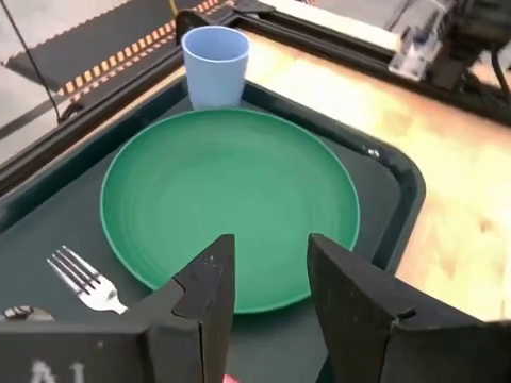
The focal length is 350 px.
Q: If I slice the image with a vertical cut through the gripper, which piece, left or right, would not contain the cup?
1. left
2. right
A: 2. right
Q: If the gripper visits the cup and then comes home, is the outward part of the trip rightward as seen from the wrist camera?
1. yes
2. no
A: 2. no
